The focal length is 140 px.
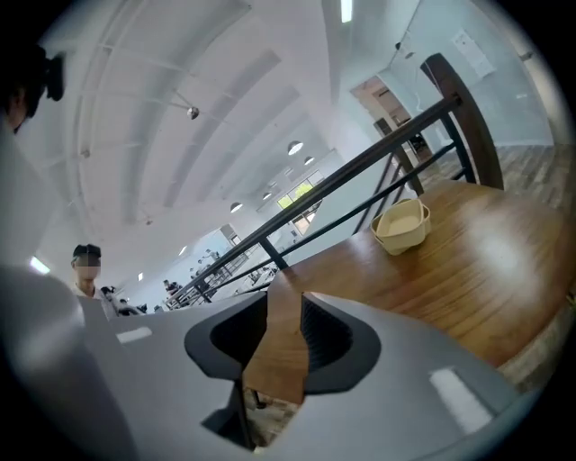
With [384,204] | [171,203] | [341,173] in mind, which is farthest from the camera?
[171,203]

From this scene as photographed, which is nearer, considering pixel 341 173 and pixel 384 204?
pixel 341 173

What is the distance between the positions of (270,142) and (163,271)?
600.0 centimetres

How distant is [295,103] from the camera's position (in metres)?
3.38

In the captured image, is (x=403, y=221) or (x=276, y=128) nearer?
(x=403, y=221)

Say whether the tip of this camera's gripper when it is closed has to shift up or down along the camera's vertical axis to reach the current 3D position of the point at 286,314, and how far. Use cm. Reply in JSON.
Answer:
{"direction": "down", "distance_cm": 24.7}

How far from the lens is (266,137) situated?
4164mm

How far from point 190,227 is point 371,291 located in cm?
578.9

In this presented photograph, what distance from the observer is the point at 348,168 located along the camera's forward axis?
624 mm

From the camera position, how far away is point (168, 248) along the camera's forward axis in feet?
12.19

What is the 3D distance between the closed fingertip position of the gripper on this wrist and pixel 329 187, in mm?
676

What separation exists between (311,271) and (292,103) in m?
4.82

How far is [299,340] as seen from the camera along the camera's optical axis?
29.1 centimetres

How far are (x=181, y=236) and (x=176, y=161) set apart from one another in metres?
2.64

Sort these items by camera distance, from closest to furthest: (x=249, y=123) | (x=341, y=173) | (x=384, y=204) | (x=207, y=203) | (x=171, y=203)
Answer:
1. (x=341, y=173)
2. (x=384, y=204)
3. (x=249, y=123)
4. (x=171, y=203)
5. (x=207, y=203)

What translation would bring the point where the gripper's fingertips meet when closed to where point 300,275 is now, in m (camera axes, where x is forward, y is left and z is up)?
(0.511, -0.070, -0.173)

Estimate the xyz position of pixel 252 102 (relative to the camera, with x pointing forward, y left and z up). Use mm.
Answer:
(2594, 842, 3065)

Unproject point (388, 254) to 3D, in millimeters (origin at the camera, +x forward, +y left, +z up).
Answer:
(350, -305, -82)

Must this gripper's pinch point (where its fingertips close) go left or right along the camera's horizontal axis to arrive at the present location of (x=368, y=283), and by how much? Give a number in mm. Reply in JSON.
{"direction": "right", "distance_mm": 227}

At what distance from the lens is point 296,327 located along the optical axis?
34.1 cm

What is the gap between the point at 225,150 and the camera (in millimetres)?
3576

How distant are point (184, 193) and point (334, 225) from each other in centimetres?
492.2

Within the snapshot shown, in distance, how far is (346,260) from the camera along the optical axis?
1.559ft

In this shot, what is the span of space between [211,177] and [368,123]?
478.8 centimetres

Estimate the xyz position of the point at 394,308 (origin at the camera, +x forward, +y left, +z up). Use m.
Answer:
(0.212, -0.221, -0.167)

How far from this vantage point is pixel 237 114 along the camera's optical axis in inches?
106.17
